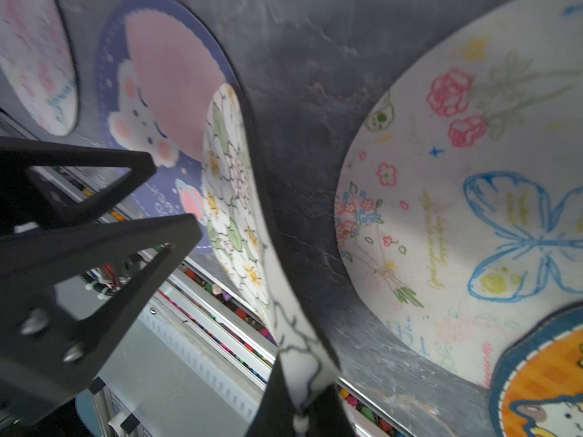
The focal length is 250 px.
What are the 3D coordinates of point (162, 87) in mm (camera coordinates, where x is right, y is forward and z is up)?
(-90, 170, 85)

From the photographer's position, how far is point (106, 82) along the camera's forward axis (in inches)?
7.83

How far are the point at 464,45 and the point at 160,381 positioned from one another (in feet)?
1.599

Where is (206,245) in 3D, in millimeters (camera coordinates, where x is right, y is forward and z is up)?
(-74, 214, -22)

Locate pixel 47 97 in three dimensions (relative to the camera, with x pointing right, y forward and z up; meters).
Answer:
(-0.254, 0.257, 0.118)

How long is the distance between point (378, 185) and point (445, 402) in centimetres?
13.5

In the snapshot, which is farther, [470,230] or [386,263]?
[386,263]

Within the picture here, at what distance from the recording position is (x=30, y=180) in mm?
133

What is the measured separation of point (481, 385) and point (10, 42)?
0.488 meters

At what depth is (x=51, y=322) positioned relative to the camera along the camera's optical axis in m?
0.085

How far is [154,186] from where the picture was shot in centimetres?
21.8

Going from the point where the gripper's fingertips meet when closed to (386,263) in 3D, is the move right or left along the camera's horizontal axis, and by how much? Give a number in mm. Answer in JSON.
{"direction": "right", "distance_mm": 51}

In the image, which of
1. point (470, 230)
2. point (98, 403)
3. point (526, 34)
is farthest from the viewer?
point (98, 403)

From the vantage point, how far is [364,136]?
118 millimetres

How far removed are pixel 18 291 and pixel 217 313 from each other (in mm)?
182

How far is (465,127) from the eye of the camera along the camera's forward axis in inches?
3.87

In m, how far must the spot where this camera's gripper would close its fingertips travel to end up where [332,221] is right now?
0.071

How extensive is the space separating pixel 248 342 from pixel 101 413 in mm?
600

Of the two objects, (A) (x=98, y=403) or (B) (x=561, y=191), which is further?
(A) (x=98, y=403)

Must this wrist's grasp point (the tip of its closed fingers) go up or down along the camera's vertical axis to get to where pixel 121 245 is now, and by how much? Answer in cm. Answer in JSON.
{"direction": "up", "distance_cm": 3.9}

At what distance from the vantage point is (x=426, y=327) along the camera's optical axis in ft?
0.454

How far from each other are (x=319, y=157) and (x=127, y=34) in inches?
6.32

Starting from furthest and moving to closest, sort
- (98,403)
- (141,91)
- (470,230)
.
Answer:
1. (98,403)
2. (141,91)
3. (470,230)

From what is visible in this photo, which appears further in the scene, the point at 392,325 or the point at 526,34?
the point at 392,325

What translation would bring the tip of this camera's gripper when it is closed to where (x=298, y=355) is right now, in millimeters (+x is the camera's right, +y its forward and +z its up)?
(0, -28, 14)

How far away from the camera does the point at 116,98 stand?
0.200 m

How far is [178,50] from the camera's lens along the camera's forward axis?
15.2cm
